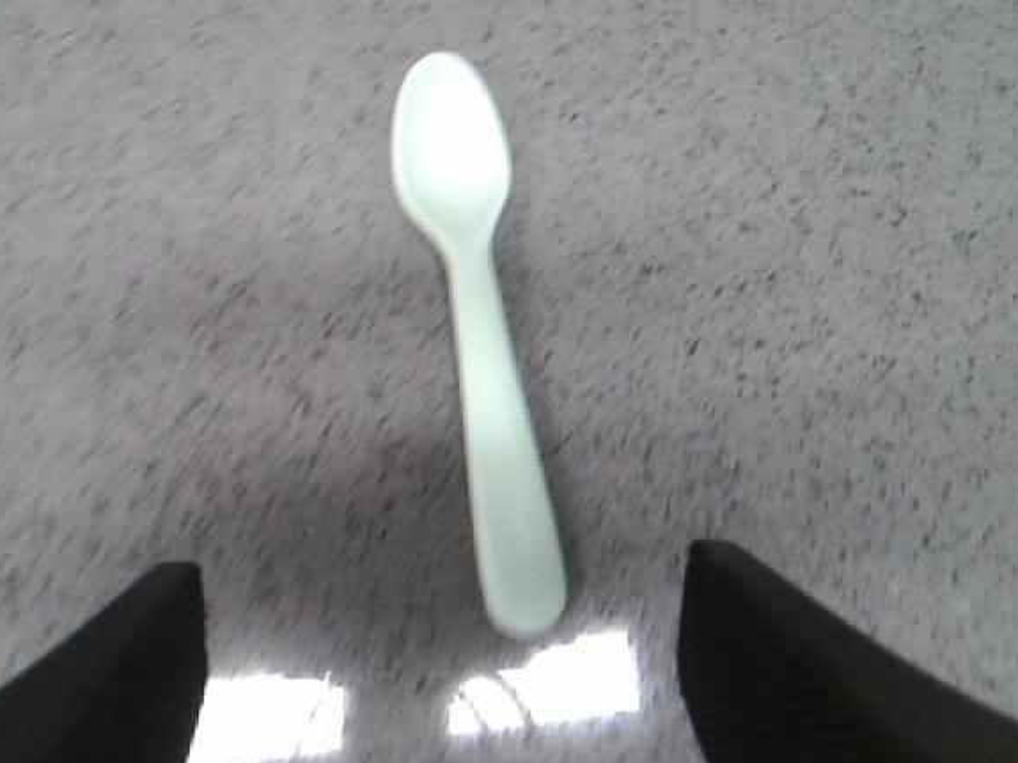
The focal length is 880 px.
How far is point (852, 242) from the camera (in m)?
0.258
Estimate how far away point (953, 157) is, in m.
0.264
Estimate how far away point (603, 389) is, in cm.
24.8
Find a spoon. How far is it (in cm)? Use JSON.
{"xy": [449, 141], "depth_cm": 24.5}
